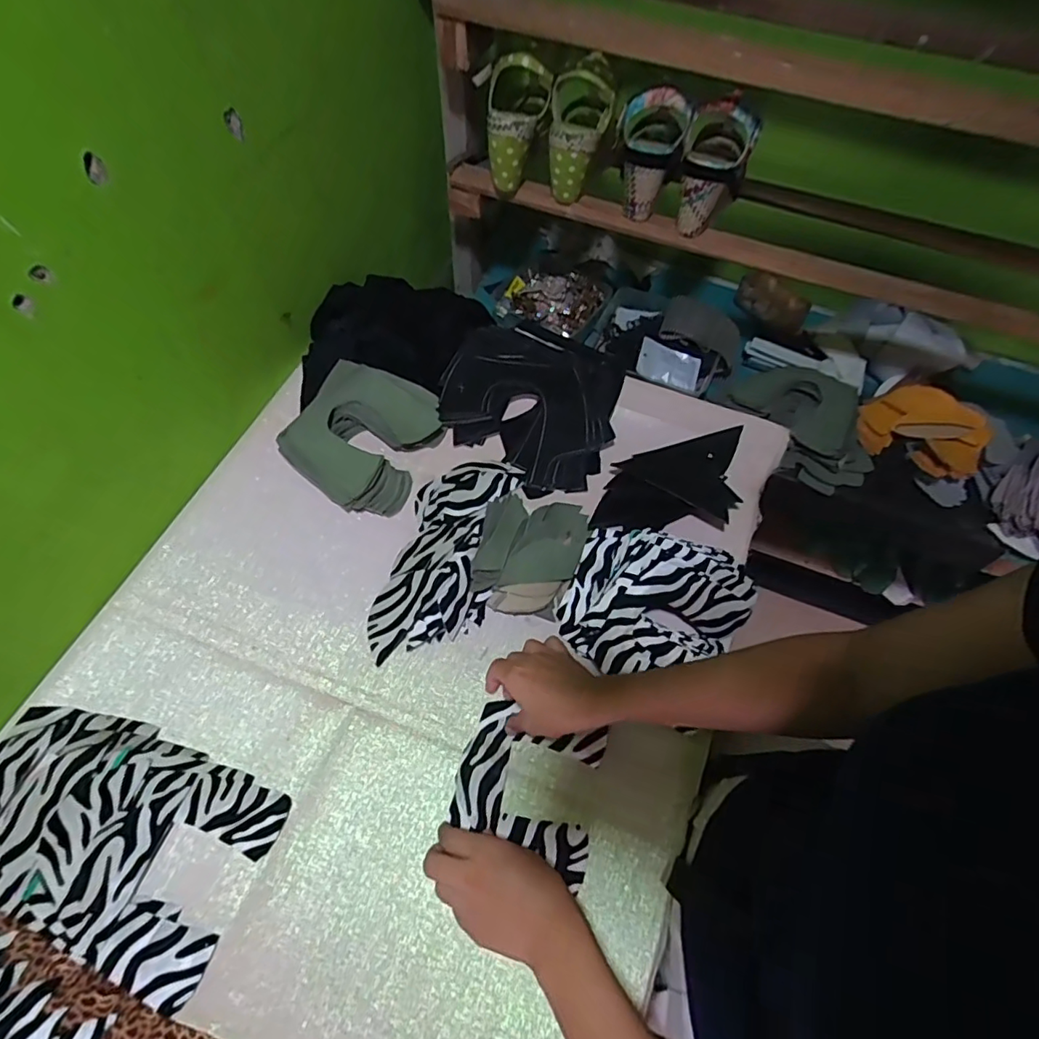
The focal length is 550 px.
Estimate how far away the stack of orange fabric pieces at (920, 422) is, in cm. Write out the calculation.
Edges: (860, 406), (985, 450)
True span ≈ 20.2 cm
Span in pixels = √((985 − 860)² + (450 − 406)²) = 133 px
Distance from the camera = focal length × true span ÷ span in pixels = 550 × 20.2 ÷ 133 = 83.5 cm
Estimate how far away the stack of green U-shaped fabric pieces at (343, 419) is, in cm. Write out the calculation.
Edges: (397, 375), (329, 499)
True span ≈ 16.5 cm
Span in pixels = √((397 − 329)² + (499 − 375)²) = 141 px
Distance from the camera = focal length × true span ÷ span in pixels = 550 × 16.5 ÷ 141 = 64.4 cm
